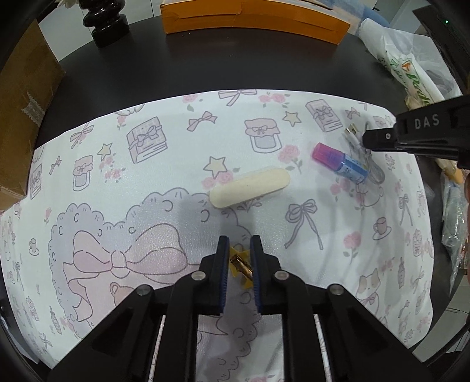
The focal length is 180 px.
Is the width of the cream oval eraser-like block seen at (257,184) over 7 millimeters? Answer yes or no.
Yes
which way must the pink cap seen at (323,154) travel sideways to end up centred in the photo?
left
